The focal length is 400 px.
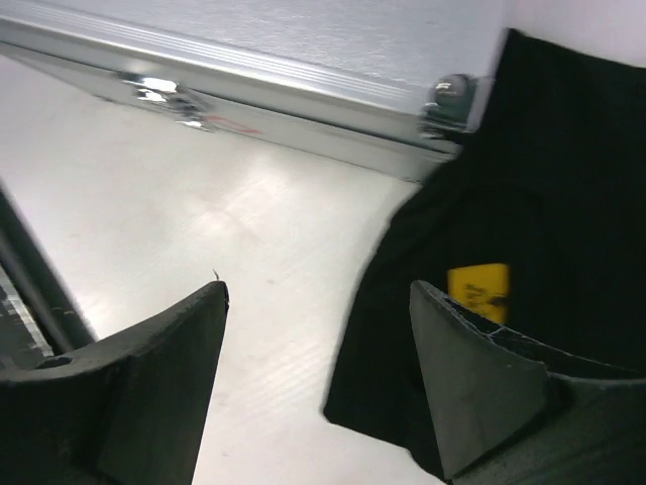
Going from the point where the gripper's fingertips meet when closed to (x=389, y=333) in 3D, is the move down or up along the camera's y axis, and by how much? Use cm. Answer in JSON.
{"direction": "down", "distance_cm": 4.3}

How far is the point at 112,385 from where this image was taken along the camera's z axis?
6.6 cm

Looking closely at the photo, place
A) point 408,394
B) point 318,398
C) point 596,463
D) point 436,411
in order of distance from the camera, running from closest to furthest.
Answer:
point 596,463 < point 436,411 < point 408,394 < point 318,398

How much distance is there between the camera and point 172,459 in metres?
0.093

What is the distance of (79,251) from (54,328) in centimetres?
7.2

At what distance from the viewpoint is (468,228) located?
23.6 centimetres

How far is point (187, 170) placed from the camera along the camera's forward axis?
0.295 meters

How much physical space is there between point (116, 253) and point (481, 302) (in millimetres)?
269

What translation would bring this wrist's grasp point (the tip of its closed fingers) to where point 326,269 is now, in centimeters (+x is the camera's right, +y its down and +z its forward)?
(0.4, 0.1, 13.2)

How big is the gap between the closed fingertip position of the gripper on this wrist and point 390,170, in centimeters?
12.9

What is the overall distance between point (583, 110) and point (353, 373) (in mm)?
215

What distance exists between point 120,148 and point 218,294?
228 mm

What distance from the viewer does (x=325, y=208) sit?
27.9cm

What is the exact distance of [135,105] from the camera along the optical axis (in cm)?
28.9

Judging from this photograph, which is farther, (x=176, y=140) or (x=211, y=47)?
(x=176, y=140)

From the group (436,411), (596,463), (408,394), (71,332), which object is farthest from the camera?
(71,332)

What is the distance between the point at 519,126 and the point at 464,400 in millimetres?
185

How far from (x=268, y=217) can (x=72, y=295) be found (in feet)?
0.591

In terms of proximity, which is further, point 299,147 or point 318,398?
point 318,398

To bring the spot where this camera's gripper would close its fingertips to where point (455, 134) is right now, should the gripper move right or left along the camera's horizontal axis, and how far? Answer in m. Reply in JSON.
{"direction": "right", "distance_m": 0.043}

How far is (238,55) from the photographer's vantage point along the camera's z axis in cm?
12.2

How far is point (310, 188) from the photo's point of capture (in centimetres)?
28.0

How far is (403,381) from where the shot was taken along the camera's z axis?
0.257 m

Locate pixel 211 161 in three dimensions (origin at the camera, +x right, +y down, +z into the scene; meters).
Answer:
(-0.082, -0.061, 0.291)

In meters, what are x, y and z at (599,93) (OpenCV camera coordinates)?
(0.159, -0.086, 0.224)

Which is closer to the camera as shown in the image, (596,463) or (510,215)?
(596,463)

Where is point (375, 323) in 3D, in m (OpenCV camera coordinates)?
(0.035, 0.053, 0.261)
